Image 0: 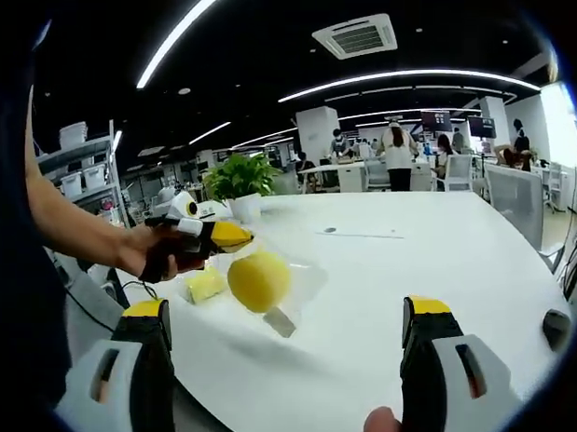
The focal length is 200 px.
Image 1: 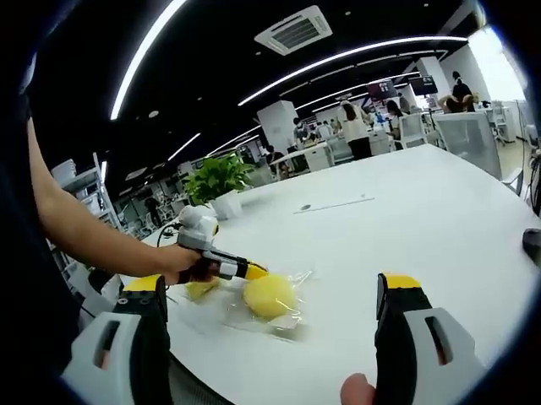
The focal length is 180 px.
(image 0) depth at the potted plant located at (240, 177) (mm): 844
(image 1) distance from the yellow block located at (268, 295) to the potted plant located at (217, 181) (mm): 664
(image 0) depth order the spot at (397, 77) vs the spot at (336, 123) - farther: spot at (336, 123)
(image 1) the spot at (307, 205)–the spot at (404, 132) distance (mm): 2229
